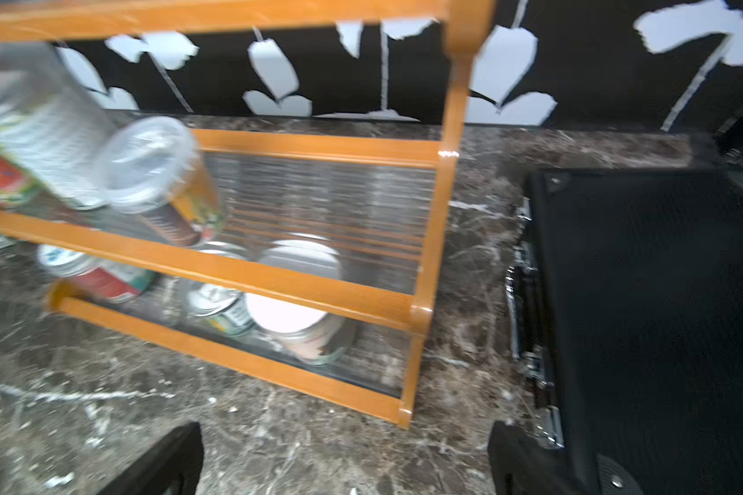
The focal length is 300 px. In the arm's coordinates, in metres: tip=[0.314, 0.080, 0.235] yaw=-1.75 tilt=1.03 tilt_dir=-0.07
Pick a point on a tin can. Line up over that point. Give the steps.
Tin can: at (113, 281)
Where the gripper would land: (385, 456)
Gap right in the image ≈ -0.317 m
Gap up in the image ≈ 0.171 m
Image right, in the arm's axes = (cos(yaw), sin(yaw)) = (cos(-1.75), sin(-1.75)) = (-0.178, -0.984)
Image up, in the arm's axes = (-sin(yaw), cos(yaw)) = (0.984, -0.178)
Move = gap right × image right + gap up × image up = -0.317 × (-0.178, -0.984) + 0.171 × (0.984, -0.178) = (0.225, 0.281) m
New position = tip + move = (0.314, 0.080) + (0.225, 0.281) = (0.539, 0.361) m
Distance to move = √(0.225² + 0.281²) = 0.360 m
Lined up before moving (within 0.02 m)? 0.360 ≥ 0.02, so no
